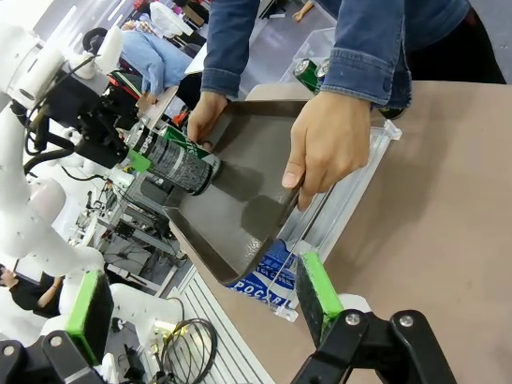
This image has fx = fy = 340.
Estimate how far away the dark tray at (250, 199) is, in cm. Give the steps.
Real span ≈ 30.4 cm
Edge pixels: (198, 255), (297, 101)
Span in pixels = √((297 - 198)² + (255 - 101)²) = 183 px
Depth = focal length × real span / span in pixels = 340 × 30.4 / 183 = 56.5 cm
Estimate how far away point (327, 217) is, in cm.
58.7
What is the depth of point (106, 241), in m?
3.308
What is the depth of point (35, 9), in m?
3.338
